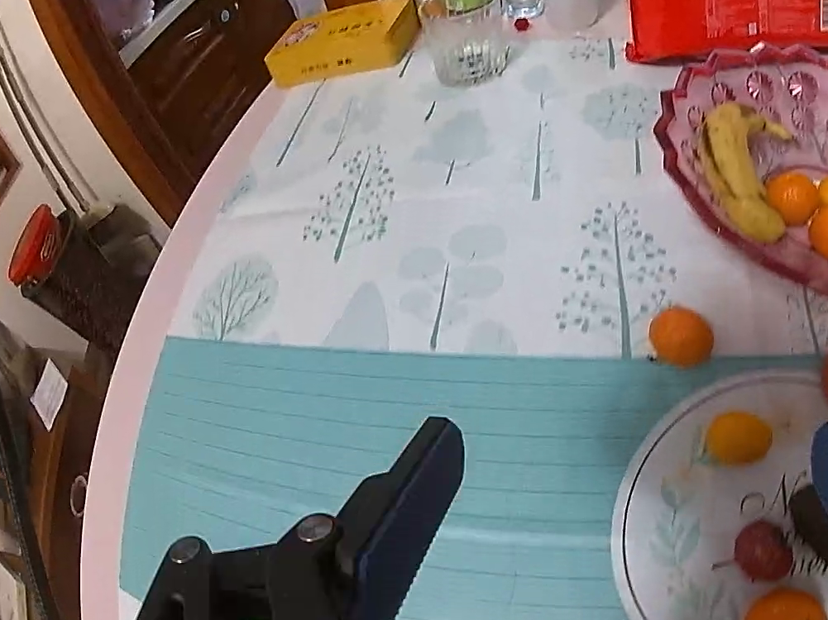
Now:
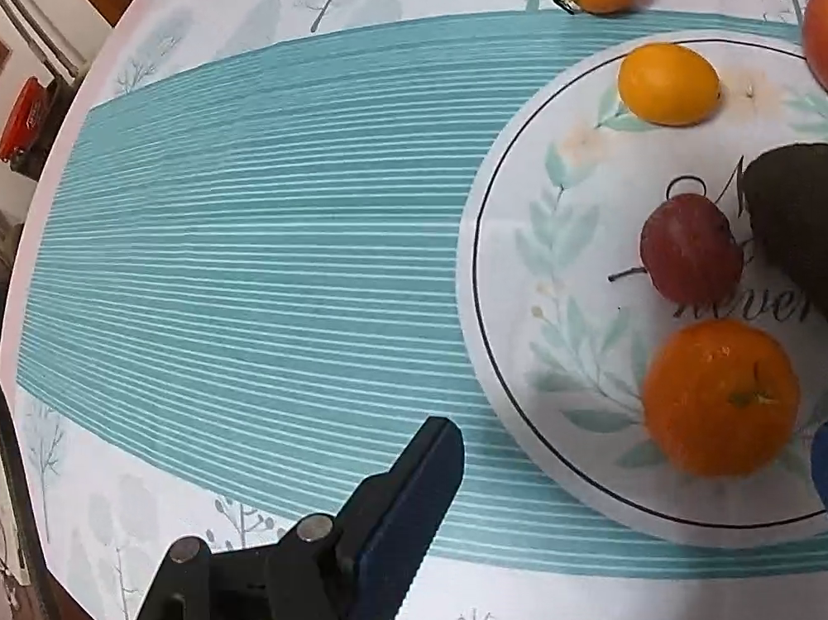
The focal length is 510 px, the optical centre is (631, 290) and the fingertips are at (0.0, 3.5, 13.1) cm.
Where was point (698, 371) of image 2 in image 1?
[771, 618]
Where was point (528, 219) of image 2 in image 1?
[657, 533]
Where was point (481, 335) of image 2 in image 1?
[637, 607]
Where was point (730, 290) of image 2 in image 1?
[786, 572]
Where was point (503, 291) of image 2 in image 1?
[647, 580]
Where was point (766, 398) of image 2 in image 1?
out of view
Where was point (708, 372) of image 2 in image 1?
out of view
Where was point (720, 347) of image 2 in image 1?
[782, 604]
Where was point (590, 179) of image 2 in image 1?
[692, 502]
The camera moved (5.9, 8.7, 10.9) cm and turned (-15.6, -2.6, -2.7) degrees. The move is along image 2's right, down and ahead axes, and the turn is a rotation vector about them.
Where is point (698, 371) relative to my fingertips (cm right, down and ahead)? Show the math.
Same point in image 1: (771, 618)
Lens distortion: too large to triangulate
Estimated depth ≈ 13.1 cm
Right of the camera = (x − centre x) × depth / focal length = (698 − 631) × 13.1 / 510 = 1.7 cm
Down from the camera = (y − centre y) × depth / focal length = (371 − 290) × 13.1 / 510 = 2.1 cm
From the fingertips = (right, down, depth) − fingertips = (1.7, 2.1, 13.1) − (0.0, 3.5, 13.1) = (1.7, -1.4, 0.0) cm
If I closed now, would that point be between the fingertips? maybe
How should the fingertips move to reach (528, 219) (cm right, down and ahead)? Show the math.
Same point in image 1: (657, 533)
Lens distortion: too large to triangulate
Estimated depth ≈ 18.0 cm
Right of the camera = (x − centre x) × depth / focal length = (528 − 631) × 18.0 / 510 = -3.6 cm
Down from the camera = (y − centre y) × depth / focal length = (219 − 290) × 18.0 / 510 = -2.5 cm
From the fingertips = (right, down, depth) − fingertips = (-3.6, -2.5, 18.0) − (0.0, 3.5, 13.1) = (-3.6, -6.0, 4.9) cm
If I closed now, would that point be between the fingertips? no
